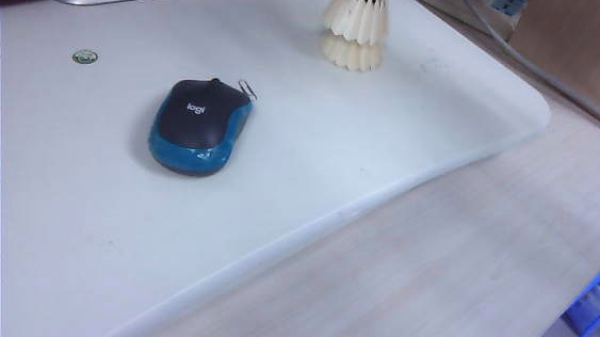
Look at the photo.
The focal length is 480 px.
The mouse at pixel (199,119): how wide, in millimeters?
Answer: 54 mm
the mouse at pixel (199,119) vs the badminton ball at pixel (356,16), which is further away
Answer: the badminton ball
